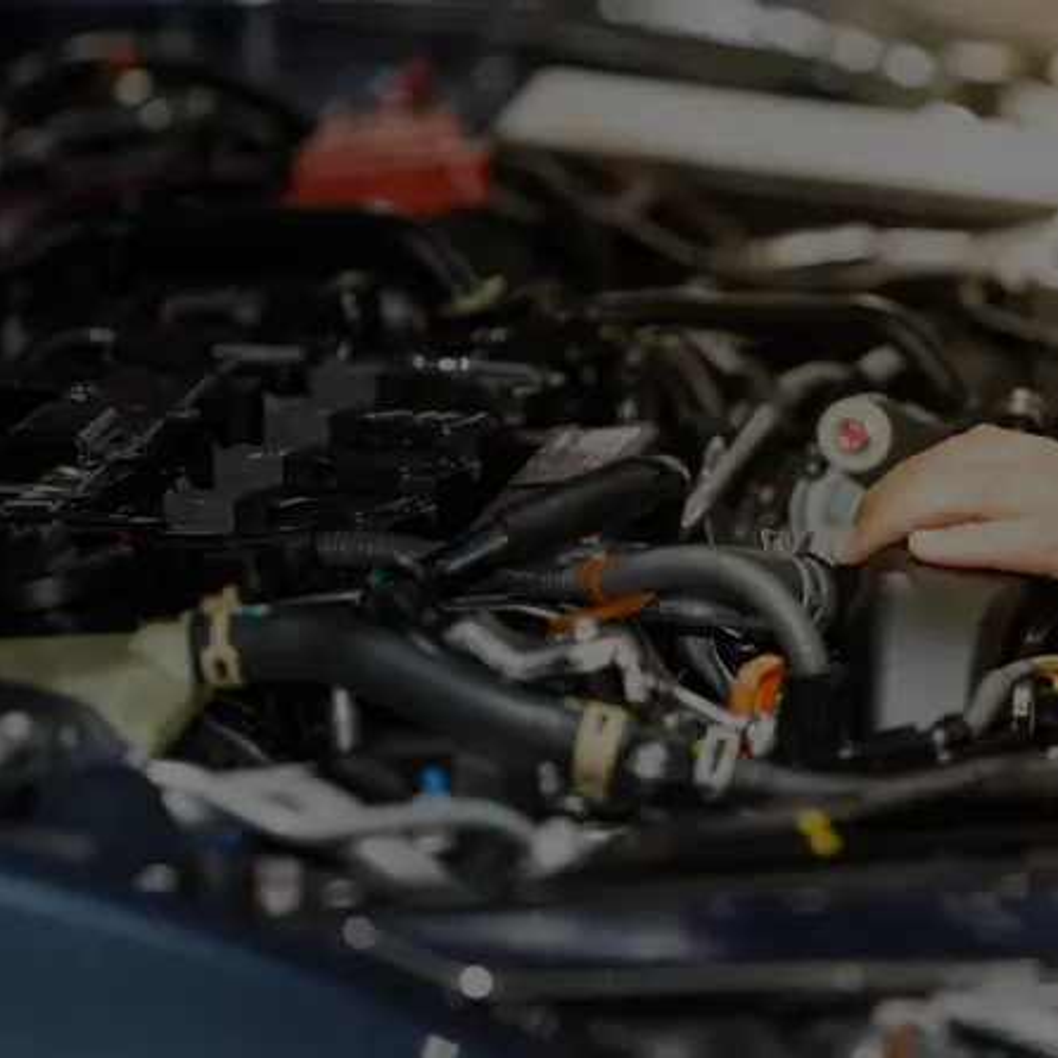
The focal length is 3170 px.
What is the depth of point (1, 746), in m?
1.095
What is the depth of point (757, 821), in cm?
105.4
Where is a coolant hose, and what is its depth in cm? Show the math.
Position in the image: (449, 691)
Endpoints: (198, 625), (862, 786)
Size in pixels = √((862 − 198)² + (786 − 625)²) = 683 px
True size ≈ 24.2 cm
Distance from the camera = focal length × true size / size in pixels = 3170 × 24.2 / 683 = 112.3 cm
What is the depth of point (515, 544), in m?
1.215
